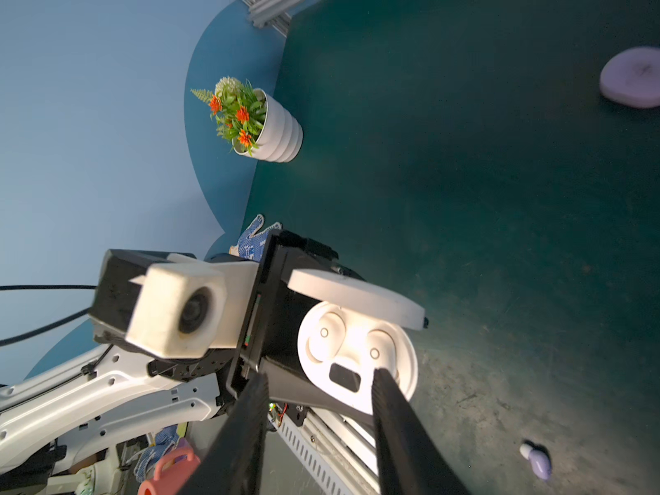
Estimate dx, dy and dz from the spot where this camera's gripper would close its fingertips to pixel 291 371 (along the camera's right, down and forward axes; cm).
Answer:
(-1.3, 1.6, 5.1)

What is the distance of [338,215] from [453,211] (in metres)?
0.201

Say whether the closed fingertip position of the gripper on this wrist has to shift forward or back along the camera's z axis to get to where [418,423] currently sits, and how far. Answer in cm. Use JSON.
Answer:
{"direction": "back", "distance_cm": 2.3}

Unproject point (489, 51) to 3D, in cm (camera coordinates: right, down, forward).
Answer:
(21.5, -25.1, 37.7)

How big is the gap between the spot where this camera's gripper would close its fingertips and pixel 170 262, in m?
0.080

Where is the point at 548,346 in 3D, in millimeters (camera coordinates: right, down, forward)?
(228, 97, 318)

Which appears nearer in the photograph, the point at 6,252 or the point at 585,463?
the point at 585,463

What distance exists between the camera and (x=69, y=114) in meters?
0.475

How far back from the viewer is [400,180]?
0.445 meters

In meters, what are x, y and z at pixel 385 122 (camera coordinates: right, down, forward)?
(0.094, -0.203, 0.472)

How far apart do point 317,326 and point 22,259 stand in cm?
68.7

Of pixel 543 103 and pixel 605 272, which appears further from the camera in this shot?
pixel 543 103

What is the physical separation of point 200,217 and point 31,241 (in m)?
0.319

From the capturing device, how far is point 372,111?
49.3cm

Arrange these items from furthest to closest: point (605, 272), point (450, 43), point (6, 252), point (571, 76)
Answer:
point (6, 252) → point (450, 43) → point (571, 76) → point (605, 272)

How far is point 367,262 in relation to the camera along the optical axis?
1.545 ft

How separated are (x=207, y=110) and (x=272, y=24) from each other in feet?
0.922

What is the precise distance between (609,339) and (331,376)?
0.310 meters

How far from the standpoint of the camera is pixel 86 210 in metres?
0.536

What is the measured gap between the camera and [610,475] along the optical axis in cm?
28.5

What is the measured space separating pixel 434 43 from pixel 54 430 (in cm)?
64.8

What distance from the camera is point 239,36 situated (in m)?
0.636

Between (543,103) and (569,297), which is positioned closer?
(569,297)

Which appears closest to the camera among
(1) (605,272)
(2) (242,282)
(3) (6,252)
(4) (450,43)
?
(2) (242,282)

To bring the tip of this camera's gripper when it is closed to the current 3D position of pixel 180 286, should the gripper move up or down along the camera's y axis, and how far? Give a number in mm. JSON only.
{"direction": "up", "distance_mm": 30}

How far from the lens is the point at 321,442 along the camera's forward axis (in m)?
0.495

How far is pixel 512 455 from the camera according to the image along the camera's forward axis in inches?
13.03
